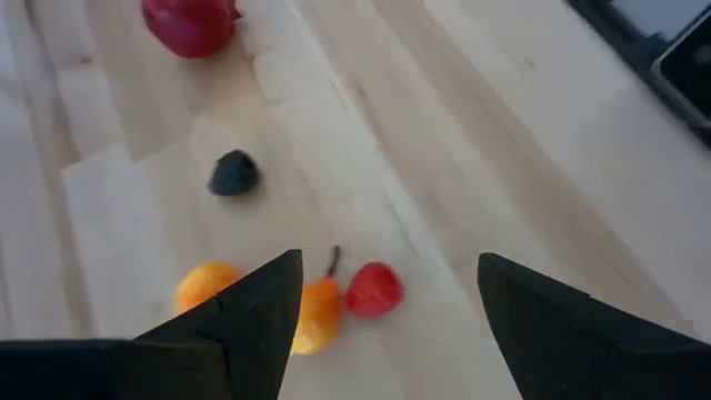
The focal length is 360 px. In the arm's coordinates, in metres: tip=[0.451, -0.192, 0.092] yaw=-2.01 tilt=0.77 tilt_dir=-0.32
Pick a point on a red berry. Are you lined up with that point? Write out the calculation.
Red berry: at (373, 293)
Spot straight below the gripper: (396, 295)
Gap right in the image ~ -0.009 m
Gap up in the image ~ 0.001 m
Image right, in the arm's axes = (cos(yaw), sin(yaw)) = (cos(-2.01), sin(-2.01)) = (-0.425, -0.905)
Image up, in the arm's axes = (-sin(yaw), cos(yaw)) = (0.905, -0.425)
Move = gap right * image right + gap up * image up = -0.009 * (-0.425, -0.905) + 0.001 * (0.905, -0.425) = (0.005, 0.008) m
New position = tip + move = (0.451, -0.192) + (0.005, 0.008) = (0.456, -0.184) m
Length of the move = sqrt(0.005**2 + 0.008**2) = 0.009 m
Lined up (within 0.02 m)? 0.009 < 0.02, so yes
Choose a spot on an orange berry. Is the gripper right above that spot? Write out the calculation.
Orange berry: at (216, 273)
Spot straight below the gripper: (396, 295)
Gap right in the image ~ -0.080 m
Gap up in the image ~ 0.010 m
Image right, in the arm's axes = (cos(yaw), sin(yaw)) = (cos(-2.01), sin(-2.01)) = (-0.425, -0.905)
Image up, in the arm's axes = (-sin(yaw), cos(yaw)) = (0.905, -0.425)
Move = gap right * image right + gap up * image up = -0.080 * (-0.425, -0.905) + 0.010 * (0.905, -0.425) = (0.043, 0.068) m
New position = tip + move = (0.451, -0.192) + (0.043, 0.068) = (0.494, -0.124) m
Length of the move = sqrt(0.043**2 + 0.068**2) = 0.080 m
Lined up (within 0.02 m)? 0.080 >= 0.02, so no
